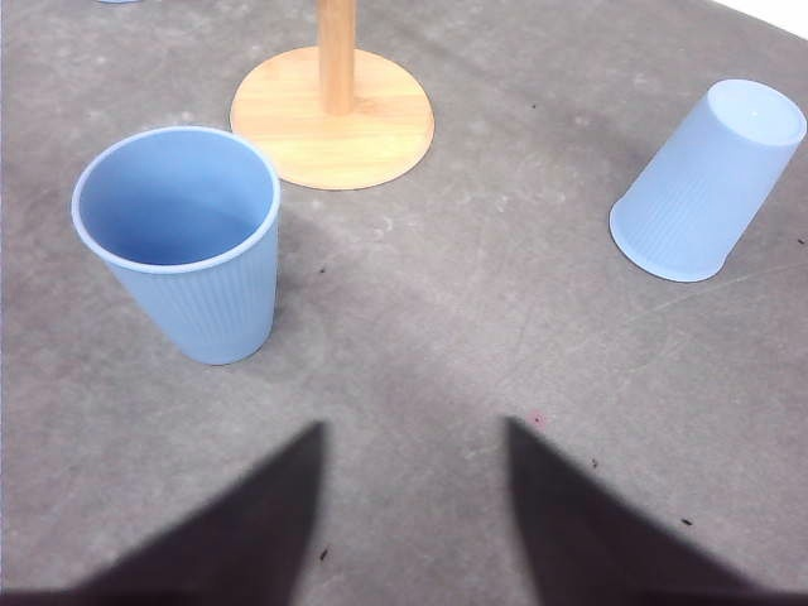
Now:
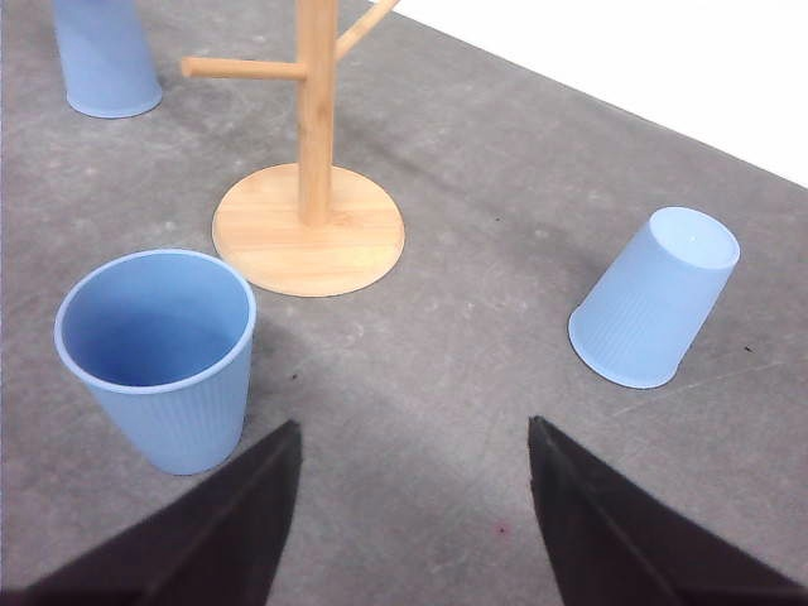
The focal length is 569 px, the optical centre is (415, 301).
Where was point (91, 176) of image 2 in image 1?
[102, 64]
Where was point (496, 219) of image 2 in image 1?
[533, 105]
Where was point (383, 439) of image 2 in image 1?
[415, 332]
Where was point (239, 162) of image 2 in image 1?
[255, 47]
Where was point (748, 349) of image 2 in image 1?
[800, 241]
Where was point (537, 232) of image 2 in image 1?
[577, 120]
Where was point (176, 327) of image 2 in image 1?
[198, 214]
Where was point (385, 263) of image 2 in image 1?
[414, 154]
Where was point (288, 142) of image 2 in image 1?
[306, 24]
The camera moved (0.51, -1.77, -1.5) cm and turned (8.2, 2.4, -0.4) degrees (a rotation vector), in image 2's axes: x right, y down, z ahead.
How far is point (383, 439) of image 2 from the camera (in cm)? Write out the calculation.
Same point in image 1: (415, 332)
Lens distortion: small
Without the rotation = (415, 332) rotated by (-8.2, -2.4, 0.4) degrees = (390, 415)
Parallax in y = 415 - 439 = -24 px
Pixels from centre = 415 - 301 = 114 px
Depth = (focal length * move down - pixels from centre * move ahead) / parallax = (569 * (-1.77) - 114 * (-1.5)) / (-24) = (-1007.13 - (-171)) / (-24) = -836.13 / (-24) = 34.8 cm
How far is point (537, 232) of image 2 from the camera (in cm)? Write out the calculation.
Same point in image 1: (577, 120)
Lens distortion: small
Without the rotation = (577, 120) rotated by (-8.2, -2.4, 0.4) degrees = (547, 209)
Parallax in y = 209 - 232 = -23 px
Pixels from centre = 209 - 301 = -92 px
Depth = (focal length * move down - pixels from centre * move ahead) / parallax = (569 * (-1.77) - (-92) * (-1.5)) / (-23) = (-1007.13 - 138) / (-23) = -1145.13 / (-23) = 49.8 cm
